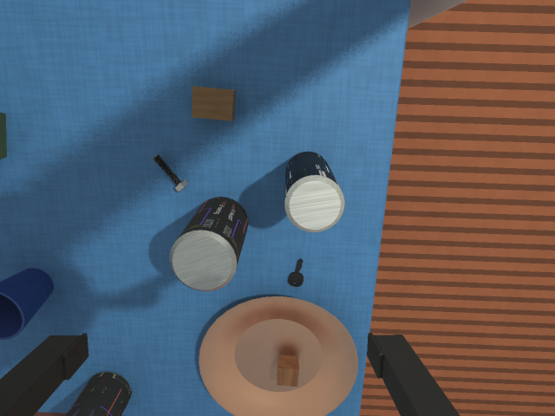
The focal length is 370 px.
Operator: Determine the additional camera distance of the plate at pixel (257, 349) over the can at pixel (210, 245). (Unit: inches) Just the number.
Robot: 7.0
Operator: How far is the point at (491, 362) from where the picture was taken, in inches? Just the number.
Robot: 53.4
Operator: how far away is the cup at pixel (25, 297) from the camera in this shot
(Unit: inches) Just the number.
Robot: 17.8
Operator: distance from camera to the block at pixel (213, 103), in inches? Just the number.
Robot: 16.4
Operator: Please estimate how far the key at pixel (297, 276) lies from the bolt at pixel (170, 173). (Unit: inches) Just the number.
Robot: 8.2
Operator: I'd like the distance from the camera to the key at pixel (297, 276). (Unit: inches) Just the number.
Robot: 19.5
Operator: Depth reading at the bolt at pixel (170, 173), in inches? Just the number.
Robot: 17.7
